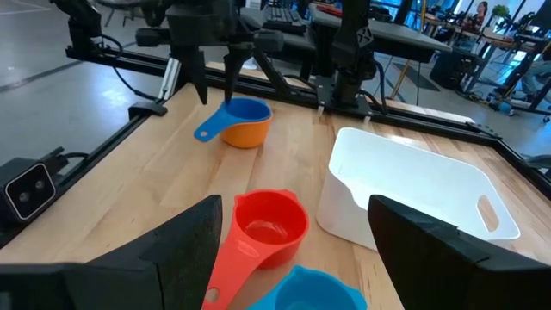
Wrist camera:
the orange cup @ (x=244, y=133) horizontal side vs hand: left
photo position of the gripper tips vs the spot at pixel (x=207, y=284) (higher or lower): higher
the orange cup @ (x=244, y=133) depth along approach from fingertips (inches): 13
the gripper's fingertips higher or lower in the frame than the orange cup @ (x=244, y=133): lower
